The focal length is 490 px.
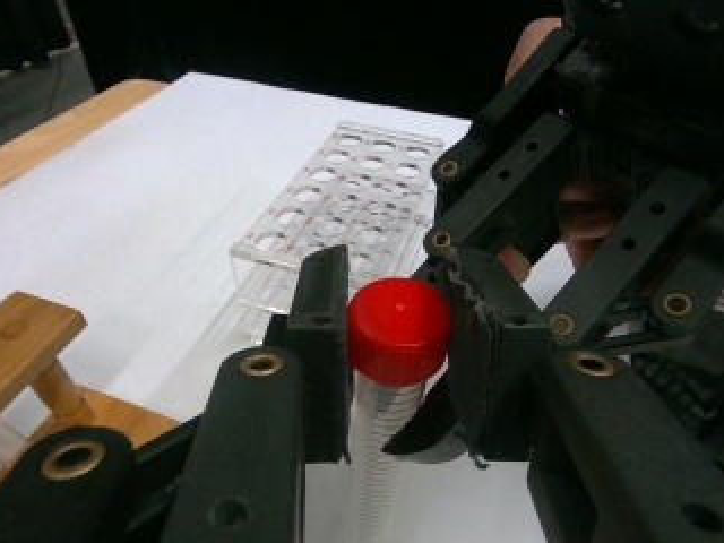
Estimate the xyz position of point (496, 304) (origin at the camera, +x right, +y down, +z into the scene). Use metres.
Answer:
(0.021, 0.005, 0.078)

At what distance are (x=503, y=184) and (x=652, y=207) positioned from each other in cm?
3.6

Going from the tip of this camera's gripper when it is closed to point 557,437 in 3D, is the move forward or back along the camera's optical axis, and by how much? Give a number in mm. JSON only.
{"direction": "back", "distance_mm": 45}

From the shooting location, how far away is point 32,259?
0.344 m

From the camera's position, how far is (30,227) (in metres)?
0.371

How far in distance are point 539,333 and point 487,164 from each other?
0.080 m

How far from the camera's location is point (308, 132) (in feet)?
1.629

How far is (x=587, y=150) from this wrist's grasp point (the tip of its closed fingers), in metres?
0.072

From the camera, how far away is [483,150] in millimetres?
139

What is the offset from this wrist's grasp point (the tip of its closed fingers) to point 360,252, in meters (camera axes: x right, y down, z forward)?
(-0.008, -0.018, 0.144)

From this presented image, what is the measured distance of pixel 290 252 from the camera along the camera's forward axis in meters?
0.252

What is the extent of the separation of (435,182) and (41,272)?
1.025ft

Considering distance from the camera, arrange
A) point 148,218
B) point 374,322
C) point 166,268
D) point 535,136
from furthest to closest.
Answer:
1. point 148,218
2. point 166,268
3. point 535,136
4. point 374,322

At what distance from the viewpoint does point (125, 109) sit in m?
0.563

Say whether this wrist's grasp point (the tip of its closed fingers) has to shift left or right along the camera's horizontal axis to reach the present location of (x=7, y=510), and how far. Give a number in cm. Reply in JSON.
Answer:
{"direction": "left", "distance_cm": 4.3}

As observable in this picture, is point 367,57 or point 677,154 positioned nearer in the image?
point 677,154

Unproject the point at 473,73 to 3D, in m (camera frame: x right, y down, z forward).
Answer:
(0.209, -0.371, 0.923)

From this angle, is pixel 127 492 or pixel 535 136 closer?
pixel 127 492

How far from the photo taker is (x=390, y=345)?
100 millimetres

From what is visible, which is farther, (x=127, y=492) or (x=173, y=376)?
(x=173, y=376)

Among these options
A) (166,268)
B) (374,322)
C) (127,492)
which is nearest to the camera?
(127,492)

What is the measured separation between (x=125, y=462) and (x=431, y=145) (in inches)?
12.27

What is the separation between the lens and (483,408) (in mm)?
77

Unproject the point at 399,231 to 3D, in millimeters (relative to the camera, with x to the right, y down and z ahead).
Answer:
(20, -22, 272)

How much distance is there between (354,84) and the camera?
105.7 cm

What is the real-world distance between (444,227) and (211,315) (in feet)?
0.712

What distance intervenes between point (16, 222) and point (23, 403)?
0.179m
